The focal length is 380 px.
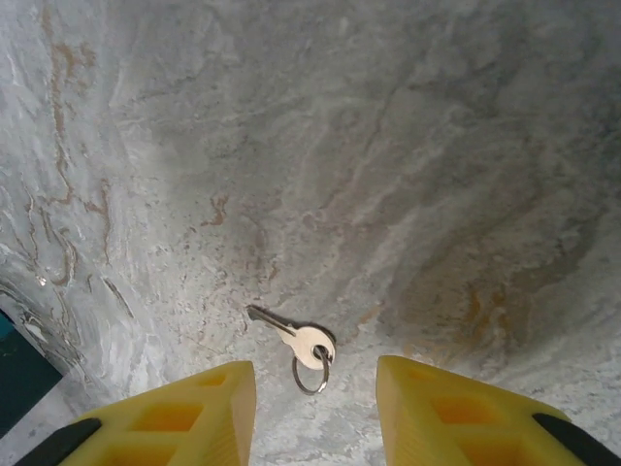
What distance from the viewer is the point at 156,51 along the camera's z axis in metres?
0.075

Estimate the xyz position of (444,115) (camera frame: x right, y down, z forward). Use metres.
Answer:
(0.021, -0.019, 0.060)

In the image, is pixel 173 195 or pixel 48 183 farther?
pixel 48 183

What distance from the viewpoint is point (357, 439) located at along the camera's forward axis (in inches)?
5.83

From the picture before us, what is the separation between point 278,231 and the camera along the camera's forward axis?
9.3 centimetres

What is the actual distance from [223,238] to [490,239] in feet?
0.218

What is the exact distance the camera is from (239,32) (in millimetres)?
66

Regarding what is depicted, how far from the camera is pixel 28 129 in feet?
0.363

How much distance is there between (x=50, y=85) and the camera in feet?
0.311

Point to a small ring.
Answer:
(310,375)

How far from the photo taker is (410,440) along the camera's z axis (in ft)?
0.215

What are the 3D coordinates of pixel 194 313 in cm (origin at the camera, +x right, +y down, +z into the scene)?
(-4.3, 2.9, 13.9)

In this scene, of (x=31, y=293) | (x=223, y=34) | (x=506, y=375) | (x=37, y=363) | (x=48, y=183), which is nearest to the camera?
(x=223, y=34)

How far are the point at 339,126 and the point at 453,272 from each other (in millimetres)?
38

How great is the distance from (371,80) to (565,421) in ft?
0.210

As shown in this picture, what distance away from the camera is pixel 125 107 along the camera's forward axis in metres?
0.088

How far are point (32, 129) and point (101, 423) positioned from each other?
0.091 metres

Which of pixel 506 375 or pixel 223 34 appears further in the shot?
pixel 506 375
